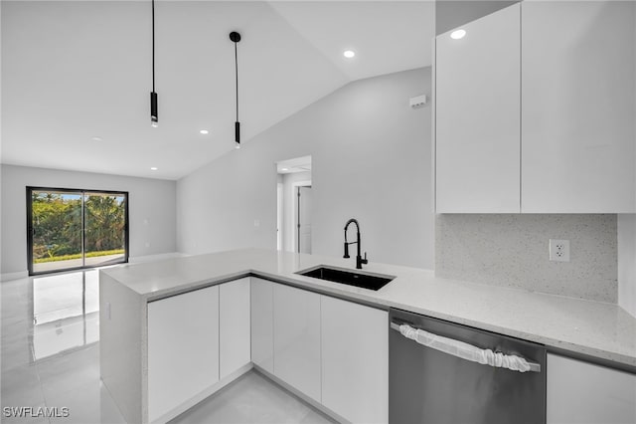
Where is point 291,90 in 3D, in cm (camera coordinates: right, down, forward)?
(-40, -184, 382)

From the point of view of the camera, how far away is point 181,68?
3035mm

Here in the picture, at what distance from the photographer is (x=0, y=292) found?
4066mm

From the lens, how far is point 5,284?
453cm

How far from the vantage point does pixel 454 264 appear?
5.35 feet

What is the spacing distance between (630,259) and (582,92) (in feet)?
2.40

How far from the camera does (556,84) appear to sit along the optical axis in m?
1.07

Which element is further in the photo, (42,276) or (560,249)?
(42,276)

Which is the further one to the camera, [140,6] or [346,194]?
[346,194]

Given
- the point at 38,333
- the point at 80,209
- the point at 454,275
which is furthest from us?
the point at 80,209

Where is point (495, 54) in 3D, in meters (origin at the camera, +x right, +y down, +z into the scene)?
(0.85, -0.75, 1.21)

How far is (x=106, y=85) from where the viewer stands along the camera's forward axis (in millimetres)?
3027

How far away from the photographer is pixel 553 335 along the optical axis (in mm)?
912

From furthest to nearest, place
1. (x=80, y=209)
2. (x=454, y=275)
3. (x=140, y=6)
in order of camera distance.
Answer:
(x=80, y=209) → (x=140, y=6) → (x=454, y=275)

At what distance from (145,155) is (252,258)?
173 inches

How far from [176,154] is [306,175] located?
2.84 meters

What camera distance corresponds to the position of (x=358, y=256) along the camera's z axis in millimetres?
1877

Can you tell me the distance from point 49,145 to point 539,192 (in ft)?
20.8

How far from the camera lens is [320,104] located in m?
4.14

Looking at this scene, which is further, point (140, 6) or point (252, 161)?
point (252, 161)

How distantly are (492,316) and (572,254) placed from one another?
63cm

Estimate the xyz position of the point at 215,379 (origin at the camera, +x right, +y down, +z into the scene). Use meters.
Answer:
(-0.71, 1.15, 1.74)

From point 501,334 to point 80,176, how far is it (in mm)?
7789
